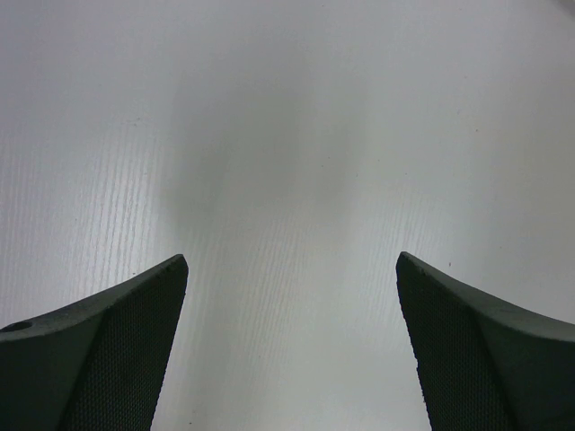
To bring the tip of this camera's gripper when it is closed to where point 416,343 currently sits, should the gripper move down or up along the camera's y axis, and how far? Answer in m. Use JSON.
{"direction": "down", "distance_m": 0.026}

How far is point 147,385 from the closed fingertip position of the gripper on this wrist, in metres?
0.07

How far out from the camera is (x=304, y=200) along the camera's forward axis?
0.31 meters

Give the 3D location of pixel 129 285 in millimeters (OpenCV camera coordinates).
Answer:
(-50, 21, 108)

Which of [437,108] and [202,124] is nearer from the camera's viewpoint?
[202,124]

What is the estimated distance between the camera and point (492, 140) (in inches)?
14.07

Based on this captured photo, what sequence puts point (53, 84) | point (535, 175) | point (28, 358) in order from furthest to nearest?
point (535, 175), point (53, 84), point (28, 358)

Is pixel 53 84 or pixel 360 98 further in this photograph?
pixel 360 98

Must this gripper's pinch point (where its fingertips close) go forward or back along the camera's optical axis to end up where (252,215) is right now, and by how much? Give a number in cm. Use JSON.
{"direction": "forward", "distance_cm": 14.5}

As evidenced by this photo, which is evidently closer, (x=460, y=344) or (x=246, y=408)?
(x=460, y=344)

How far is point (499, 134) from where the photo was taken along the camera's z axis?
35.9 centimetres

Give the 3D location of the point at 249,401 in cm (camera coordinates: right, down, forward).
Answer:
(-3.9, 16.7, 31.5)

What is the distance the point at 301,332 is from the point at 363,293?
69 millimetres

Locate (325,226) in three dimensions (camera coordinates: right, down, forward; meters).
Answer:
(0.030, 0.009, 0.315)

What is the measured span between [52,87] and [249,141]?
14.2 centimetres

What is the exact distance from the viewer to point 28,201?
0.806 ft

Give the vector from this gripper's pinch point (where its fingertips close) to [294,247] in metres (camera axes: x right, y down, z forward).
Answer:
(0.003, 0.008, 0.160)

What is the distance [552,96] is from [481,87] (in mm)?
97

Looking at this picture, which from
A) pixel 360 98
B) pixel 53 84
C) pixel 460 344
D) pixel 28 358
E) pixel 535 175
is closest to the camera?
pixel 28 358

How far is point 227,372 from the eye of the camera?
306 mm

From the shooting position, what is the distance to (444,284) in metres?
0.10

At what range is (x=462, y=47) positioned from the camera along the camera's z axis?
333 millimetres

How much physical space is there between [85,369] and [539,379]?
0.09 meters

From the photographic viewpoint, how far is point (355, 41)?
0.30m

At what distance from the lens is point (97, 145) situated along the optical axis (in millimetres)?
254

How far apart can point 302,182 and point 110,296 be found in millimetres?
221

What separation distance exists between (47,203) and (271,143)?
172 millimetres
